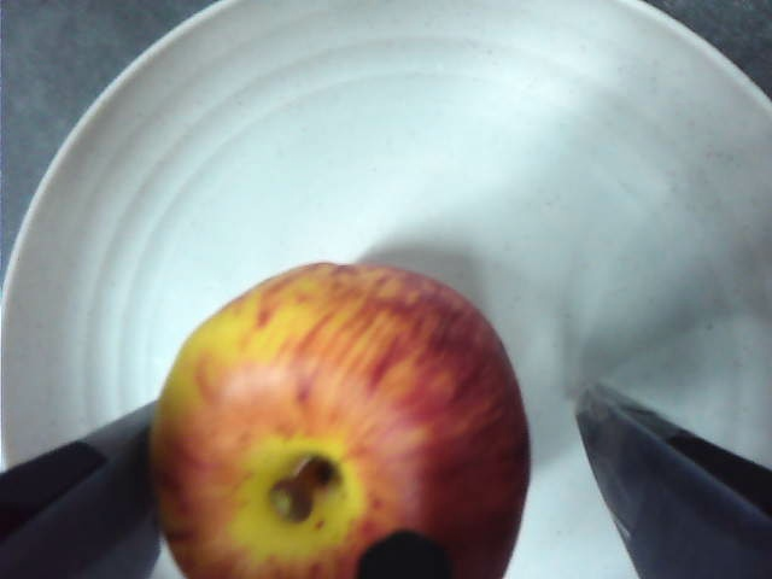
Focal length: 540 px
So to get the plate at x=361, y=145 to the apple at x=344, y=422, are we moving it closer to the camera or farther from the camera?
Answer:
closer
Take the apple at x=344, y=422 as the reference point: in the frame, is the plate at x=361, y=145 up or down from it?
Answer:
up
